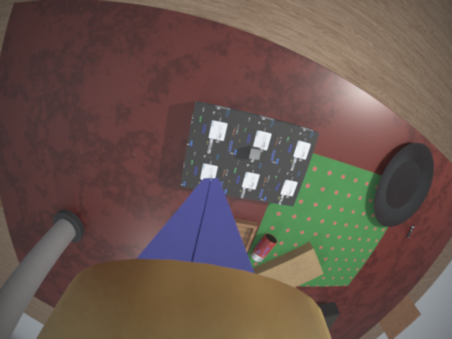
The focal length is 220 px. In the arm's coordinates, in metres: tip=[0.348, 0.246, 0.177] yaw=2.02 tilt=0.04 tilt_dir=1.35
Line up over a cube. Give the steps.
Cube: pixel (254, 152)
Going straight down, the gripper lands at: (214, 133)
Error right in the image ≈ 0.063 m
Error up in the image ≈ -0.027 m
Image right, in the arm's axes = (cos(yaw), sin(yaw)) = (cos(2.02), sin(2.02)) = (-0.434, 0.901)
Image up, in the arm's axes = (-sin(yaw), cos(yaw)) = (-0.901, -0.434)
Move = error right × image right + error up × image up = 0.063 × (-0.434, 0.901) + (-0.027) × (-0.901, -0.434) = (-0.003, 0.068) m
Target = tip + move = (0.348, 0.246) + (-0.003, 0.068) = (0.345, 0.314) m
Length of the move = √((-0.003)² + 0.068²) = 0.068 m
Lined up before the move (within 0.02 m)? 0.068 ≥ 0.02, so no
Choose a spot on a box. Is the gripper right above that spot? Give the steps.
Box: pixel (292, 266)
Going straight down, the gripper lands at: (214, 133)
Error right in the image ≈ 0.182 m
Error up in the image ≈ -0.315 m
Image right, in the arm's axes = (cos(yaw), sin(yaw)) = (cos(2.02), sin(2.02)) = (-0.434, 0.901)
Image up, in the arm's axes = (-sin(yaw), cos(yaw)) = (-0.901, -0.434)
Move = error right × image right + error up × image up = 0.182 × (-0.434, 0.901) + (-0.315) × (-0.901, -0.434) = (0.205, 0.301) m
Target = tip + move = (0.348, 0.246) + (0.205, 0.301) = (0.553, 0.547) m
Length of the move = √(0.205² + 0.301²) = 0.364 m
Lined up (within 0.02 m)? 0.364 ≥ 0.02, so no
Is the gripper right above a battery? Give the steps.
Battery: pixel (263, 247)
Going straight down, the gripper lands at: (214, 133)
Error right in the image ≈ 0.101 m
Error up in the image ≈ -0.243 m
Image right, in the arm's axes = (cos(yaw), sin(yaw)) = (cos(2.02), sin(2.02)) = (-0.434, 0.901)
Image up, in the arm's axes = (-sin(yaw), cos(yaw)) = (-0.901, -0.434)
Move = error right × image right + error up × image up = 0.101 × (-0.434, 0.901) + (-0.243) × (-0.901, -0.434) = (0.175, 0.196) m
Target = tip + move = (0.348, 0.246) + (0.175, 0.196) = (0.523, 0.442) m
Length of the move = √(0.175² + 0.196²) = 0.263 m
Lined up (within 0.02 m)? 0.263 ≥ 0.02, so no
